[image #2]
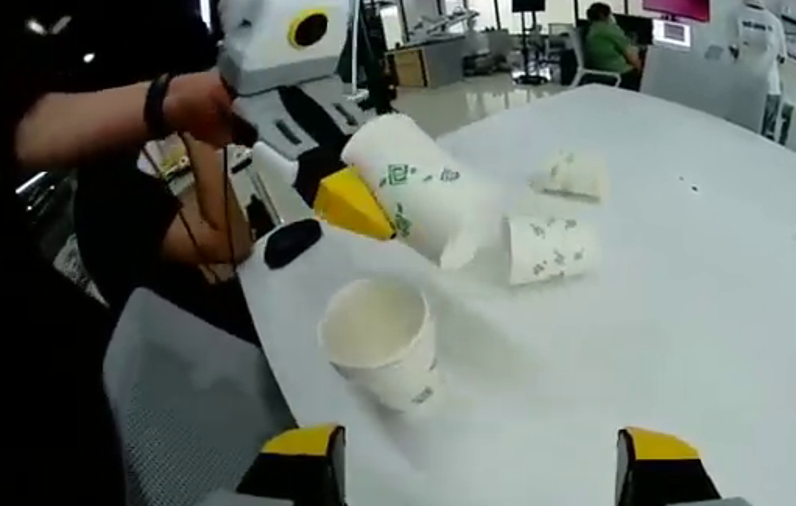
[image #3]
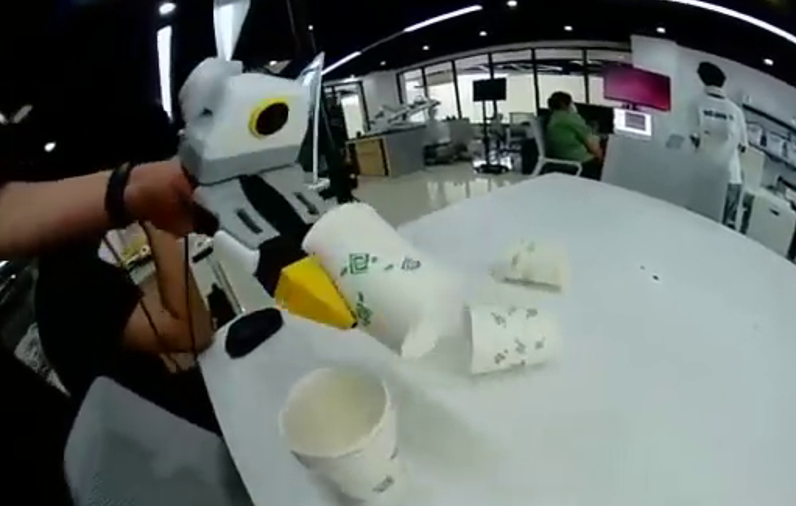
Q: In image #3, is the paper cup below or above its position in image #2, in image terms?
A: below
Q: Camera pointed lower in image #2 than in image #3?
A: yes
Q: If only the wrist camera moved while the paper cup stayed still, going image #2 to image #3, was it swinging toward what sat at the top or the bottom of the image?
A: the top
